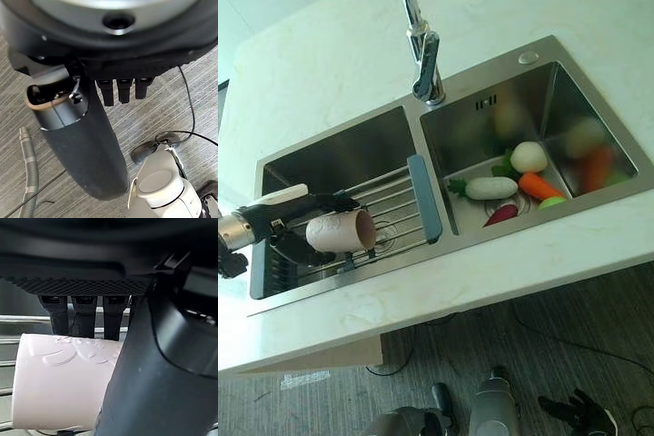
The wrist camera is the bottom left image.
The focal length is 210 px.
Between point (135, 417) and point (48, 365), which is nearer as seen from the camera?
point (135, 417)

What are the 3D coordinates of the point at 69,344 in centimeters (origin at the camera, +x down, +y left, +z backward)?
(1.2, 2.8, -14.9)

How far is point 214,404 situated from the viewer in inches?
2.45

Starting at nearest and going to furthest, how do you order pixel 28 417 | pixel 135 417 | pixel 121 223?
1. pixel 121 223
2. pixel 135 417
3. pixel 28 417

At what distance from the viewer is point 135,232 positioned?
0.046 m

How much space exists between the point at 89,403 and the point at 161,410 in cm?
7.7

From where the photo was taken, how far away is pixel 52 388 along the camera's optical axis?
13.1cm

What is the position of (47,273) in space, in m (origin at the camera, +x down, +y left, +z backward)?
(-0.016, 0.018, -0.063)

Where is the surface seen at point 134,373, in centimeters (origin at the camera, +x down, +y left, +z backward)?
(1.5, -0.8, -6.9)

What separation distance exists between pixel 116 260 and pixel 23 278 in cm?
3.3

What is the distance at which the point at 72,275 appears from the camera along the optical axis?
0.065 m

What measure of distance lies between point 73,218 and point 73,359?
108 millimetres

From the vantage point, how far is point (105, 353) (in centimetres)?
14.9

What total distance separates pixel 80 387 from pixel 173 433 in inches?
2.97

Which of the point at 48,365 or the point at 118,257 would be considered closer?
the point at 118,257

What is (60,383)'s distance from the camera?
13.3cm

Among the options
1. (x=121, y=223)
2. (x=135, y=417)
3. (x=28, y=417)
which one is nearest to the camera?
(x=121, y=223)

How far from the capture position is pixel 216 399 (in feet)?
0.201

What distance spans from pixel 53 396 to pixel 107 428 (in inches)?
2.17

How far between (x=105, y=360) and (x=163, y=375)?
86 mm

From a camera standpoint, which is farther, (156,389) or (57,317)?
(57,317)

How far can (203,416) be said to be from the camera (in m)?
0.065

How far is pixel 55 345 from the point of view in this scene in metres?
0.145
